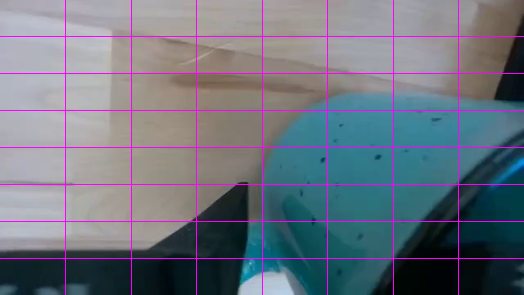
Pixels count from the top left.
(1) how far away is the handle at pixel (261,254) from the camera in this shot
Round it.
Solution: 0.12 meters
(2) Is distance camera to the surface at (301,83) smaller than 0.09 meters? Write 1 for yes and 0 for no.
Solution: 0
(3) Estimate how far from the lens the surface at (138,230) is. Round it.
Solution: 0.13 meters
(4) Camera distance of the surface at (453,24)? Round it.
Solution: 0.14 meters
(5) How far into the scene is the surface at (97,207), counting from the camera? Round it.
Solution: 0.12 meters
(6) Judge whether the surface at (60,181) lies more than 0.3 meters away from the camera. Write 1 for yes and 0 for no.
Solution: 0
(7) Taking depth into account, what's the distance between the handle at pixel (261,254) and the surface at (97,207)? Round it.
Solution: 0.08 meters
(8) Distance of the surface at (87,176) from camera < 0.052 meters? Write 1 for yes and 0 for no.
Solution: 0
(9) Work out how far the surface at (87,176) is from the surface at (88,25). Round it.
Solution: 0.06 meters
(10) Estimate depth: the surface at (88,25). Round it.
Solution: 0.10 meters
